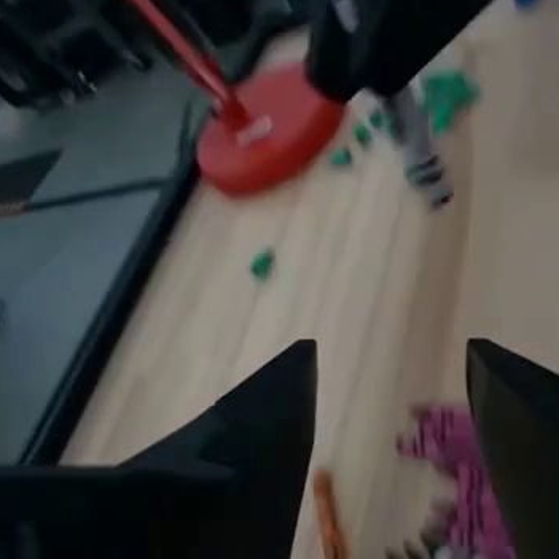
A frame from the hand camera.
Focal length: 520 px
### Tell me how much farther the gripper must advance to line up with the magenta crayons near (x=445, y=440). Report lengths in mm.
105 mm

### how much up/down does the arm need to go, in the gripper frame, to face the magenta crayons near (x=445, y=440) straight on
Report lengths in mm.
Down: 99 mm

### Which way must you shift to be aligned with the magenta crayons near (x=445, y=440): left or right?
Right

